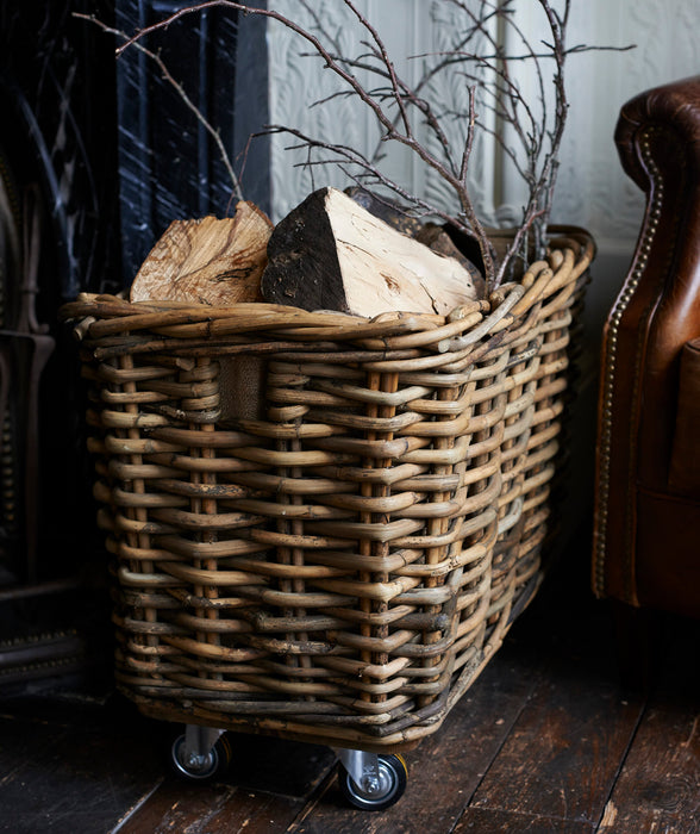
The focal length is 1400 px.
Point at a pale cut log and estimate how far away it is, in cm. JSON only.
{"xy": [356, 262], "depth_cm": 160.5}
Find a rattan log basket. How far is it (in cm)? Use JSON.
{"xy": [326, 500], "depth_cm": 154.2}
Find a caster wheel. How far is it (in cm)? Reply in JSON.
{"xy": [379, 791], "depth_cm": 169.4}
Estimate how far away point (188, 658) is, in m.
1.663
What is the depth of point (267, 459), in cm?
153.3
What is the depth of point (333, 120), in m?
2.406
